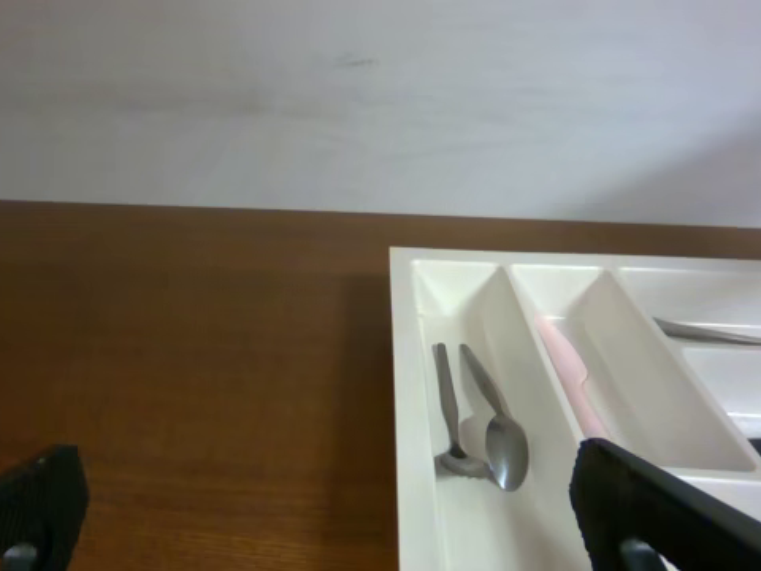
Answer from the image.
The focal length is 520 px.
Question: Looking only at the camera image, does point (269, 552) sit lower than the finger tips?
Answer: yep

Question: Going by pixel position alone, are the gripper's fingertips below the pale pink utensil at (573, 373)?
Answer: yep

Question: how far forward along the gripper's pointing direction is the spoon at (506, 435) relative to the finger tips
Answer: roughly 16.5 centimetres

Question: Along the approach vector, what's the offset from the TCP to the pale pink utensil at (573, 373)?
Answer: roughly 23.5 centimetres

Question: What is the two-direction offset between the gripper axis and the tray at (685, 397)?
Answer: right by 20.8 centimetres, down by 11.8 centimetres

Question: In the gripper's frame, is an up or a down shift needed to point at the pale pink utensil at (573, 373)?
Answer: down

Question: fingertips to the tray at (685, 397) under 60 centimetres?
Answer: yep

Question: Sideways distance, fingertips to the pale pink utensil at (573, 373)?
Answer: right by 17.3 centimetres

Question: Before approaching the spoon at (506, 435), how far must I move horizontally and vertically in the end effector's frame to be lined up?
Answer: right by 10.3 centimetres, down by 14.1 centimetres

